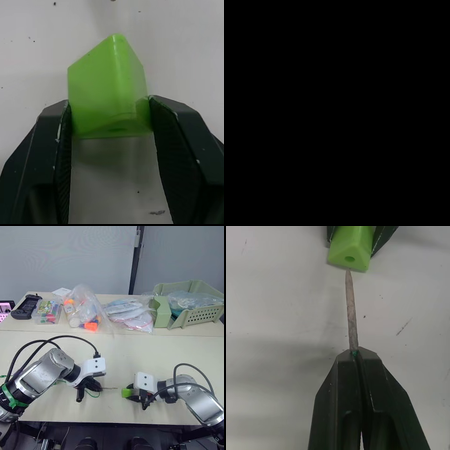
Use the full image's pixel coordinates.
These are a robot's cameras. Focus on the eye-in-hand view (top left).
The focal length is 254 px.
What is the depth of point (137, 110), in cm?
7.8
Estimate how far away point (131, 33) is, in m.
0.112
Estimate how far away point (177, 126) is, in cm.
6.9
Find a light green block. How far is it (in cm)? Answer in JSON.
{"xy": [109, 90], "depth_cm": 8.1}
